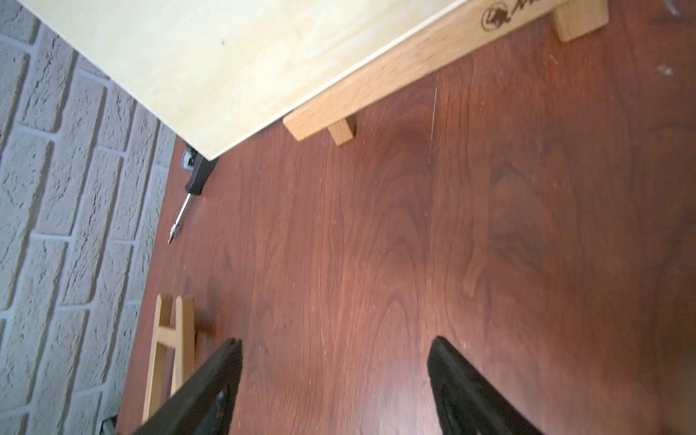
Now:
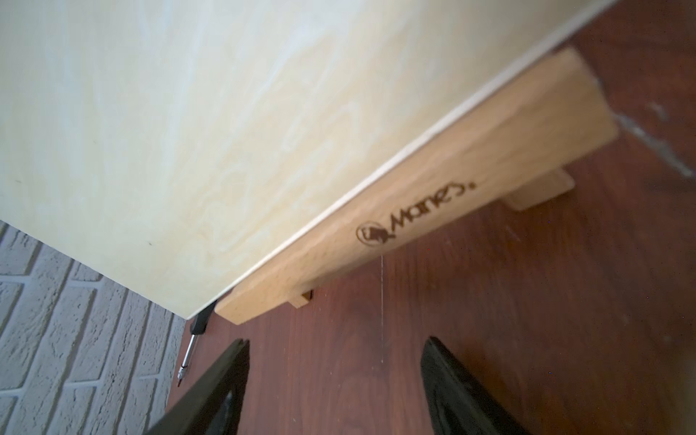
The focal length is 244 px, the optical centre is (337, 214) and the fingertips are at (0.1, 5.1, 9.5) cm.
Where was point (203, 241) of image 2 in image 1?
[293, 42]
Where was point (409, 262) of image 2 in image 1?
[462, 90]
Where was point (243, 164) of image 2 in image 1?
out of view
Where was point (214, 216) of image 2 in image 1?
[324, 7]
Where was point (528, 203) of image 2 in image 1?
[572, 33]
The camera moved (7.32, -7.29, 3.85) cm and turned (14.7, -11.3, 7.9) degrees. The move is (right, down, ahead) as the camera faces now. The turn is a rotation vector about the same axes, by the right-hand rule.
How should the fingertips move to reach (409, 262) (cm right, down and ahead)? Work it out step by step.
Same point in image 1: (462, 90)
Lens distortion: small, but non-square pixels can throw off triangulation
Depth ≈ 12.6 cm
Right of the camera ≈ 3.7 cm
Down from the camera ≈ 2.3 cm
Offset = (right, down, depth) − fingertips = (3.7, 2.3, 12.6) − (0.1, 5.1, 9.5) = (3.6, -2.8, 3.1) cm
If I closed now, would that point be between the fingertips? no
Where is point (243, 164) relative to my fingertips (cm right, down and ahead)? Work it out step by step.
Same point in image 1: out of view, so can't triangulate
Depth ≈ 8.6 cm
Right of the camera ≈ -3.3 cm
Down from the camera ≈ -1.6 cm
Offset = (right, down, depth) − fingertips = (-3.3, -1.6, 8.6) − (0.1, 5.1, 9.5) = (-3.4, -6.7, -0.9) cm
If I closed now, would that point be between the fingertips? no
